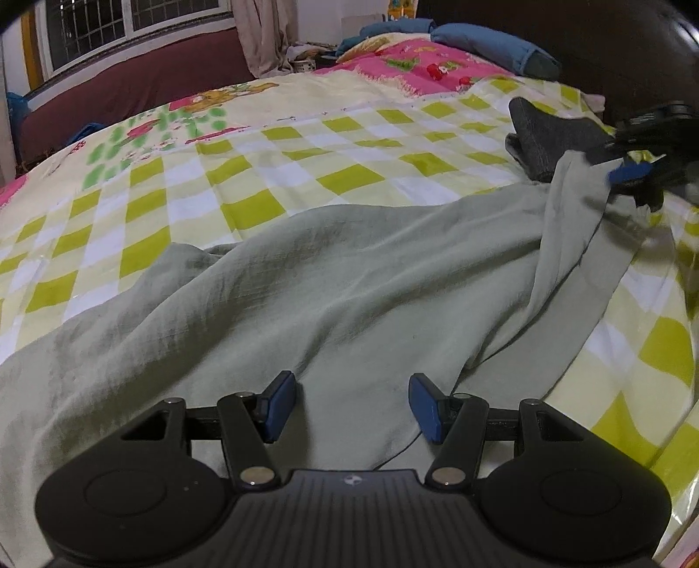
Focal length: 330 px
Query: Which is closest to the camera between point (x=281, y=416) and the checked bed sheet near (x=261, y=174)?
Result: point (x=281, y=416)
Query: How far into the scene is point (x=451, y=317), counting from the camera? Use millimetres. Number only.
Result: 184
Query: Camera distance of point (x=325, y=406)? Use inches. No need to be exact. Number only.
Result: 6
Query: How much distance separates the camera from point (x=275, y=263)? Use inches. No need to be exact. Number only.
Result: 8
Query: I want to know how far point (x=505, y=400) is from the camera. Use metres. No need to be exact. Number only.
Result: 0.15
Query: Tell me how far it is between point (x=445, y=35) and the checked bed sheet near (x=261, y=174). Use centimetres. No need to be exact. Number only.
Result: 80
